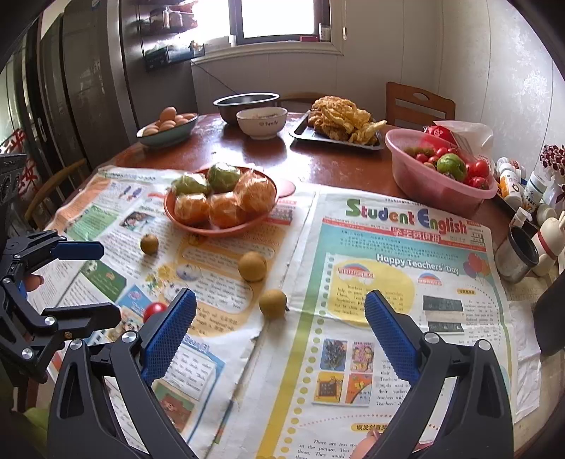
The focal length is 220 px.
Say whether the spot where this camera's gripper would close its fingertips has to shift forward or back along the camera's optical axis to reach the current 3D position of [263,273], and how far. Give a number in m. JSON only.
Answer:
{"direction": "forward", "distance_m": 0.062}

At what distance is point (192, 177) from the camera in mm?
261

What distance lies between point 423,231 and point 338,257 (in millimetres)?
125

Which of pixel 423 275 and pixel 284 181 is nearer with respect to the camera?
pixel 423 275

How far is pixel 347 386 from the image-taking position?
127mm

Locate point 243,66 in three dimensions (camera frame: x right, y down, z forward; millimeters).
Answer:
(-215, -989, 990)

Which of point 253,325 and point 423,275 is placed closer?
point 253,325

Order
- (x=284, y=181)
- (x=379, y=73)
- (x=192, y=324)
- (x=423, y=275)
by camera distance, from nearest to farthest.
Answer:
1. (x=192, y=324)
2. (x=423, y=275)
3. (x=284, y=181)
4. (x=379, y=73)

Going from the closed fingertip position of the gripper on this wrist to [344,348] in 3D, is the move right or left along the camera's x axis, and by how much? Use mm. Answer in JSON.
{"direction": "right", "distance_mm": 50}

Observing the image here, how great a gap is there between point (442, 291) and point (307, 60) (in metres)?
1.28

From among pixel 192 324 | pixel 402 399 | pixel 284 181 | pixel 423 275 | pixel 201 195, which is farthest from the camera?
pixel 284 181

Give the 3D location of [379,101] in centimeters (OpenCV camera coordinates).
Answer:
(58.6, -77.8, 101.4)

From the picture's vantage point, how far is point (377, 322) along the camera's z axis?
3.70 inches

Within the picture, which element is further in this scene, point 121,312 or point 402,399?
point 121,312

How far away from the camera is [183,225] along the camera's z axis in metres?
0.22

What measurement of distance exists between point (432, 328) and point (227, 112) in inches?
23.96

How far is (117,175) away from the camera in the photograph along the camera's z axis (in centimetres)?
37.6

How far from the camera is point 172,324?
8.3cm

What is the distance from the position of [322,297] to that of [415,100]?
3.817ft

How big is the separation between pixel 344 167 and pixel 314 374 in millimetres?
319

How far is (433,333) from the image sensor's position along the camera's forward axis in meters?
0.06

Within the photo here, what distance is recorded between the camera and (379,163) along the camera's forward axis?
368 millimetres

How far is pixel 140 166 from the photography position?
1.348 feet

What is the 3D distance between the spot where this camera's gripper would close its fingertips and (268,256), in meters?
0.09

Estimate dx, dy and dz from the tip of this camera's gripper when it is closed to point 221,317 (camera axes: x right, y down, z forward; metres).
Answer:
(-0.052, 0.036, 0.043)

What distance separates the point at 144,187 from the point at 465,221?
522 mm

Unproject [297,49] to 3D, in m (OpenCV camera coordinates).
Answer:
(0.099, -1.027, 0.885)
